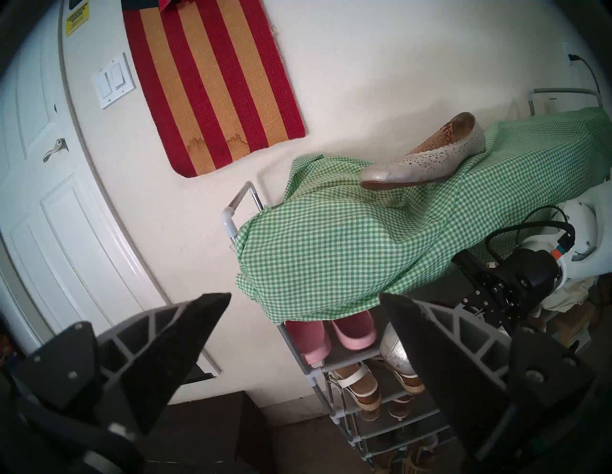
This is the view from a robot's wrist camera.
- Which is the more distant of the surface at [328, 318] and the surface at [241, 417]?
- The surface at [241, 417].
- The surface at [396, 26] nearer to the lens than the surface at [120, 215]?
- Yes.
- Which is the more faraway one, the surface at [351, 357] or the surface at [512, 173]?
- The surface at [351, 357].
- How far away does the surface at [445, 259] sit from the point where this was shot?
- 0.284 m.
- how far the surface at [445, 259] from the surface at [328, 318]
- 0.174 m.
